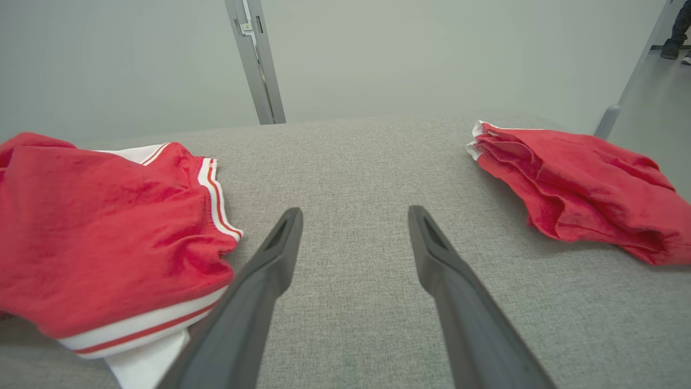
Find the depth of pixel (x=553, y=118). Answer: 30.2 inches
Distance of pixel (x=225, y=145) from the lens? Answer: 14.6 inches
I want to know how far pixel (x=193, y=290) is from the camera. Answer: 6.4 inches
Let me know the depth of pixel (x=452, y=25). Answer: 24.4 inches
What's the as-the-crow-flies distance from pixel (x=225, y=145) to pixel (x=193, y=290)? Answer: 10.1 inches
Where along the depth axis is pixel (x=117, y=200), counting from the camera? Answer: 7.6 inches
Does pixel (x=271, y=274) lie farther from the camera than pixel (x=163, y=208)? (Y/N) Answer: N
